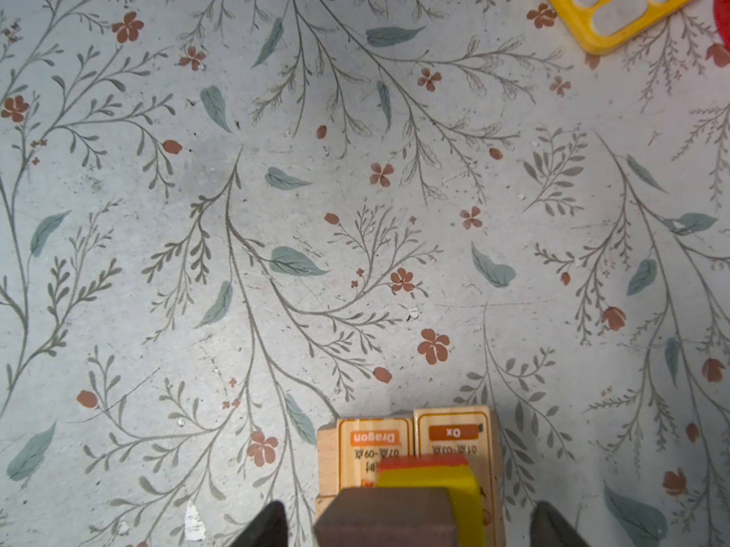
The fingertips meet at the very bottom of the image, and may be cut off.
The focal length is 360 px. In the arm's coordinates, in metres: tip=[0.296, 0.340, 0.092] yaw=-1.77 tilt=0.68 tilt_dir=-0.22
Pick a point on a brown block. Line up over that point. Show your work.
Brown block: at (387, 537)
Spot straight below the gripper: (406, 522)
Error right in the image ≈ -0.004 m
Error up in the image ≈ 0.002 m
Image right, in the arm's axes = (cos(yaw), sin(yaw)) = (cos(-1.77), sin(-1.77)) = (-0.198, -0.980)
Image up, in the arm's axes = (-sin(yaw), cos(yaw)) = (0.980, -0.198)
Move = error right * image right + error up * image up = -0.004 * (-0.198, -0.980) + 0.002 * (0.980, -0.198) = (0.003, 0.004) m
New position = tip + move = (0.296, 0.340) + (0.003, 0.004) = (0.299, 0.344) m
Distance to move = sqrt(0.003^2 + 0.004^2) = 0.005 m
Lined up already (within 0.02 m)? 0.005 < 0.02, so yes
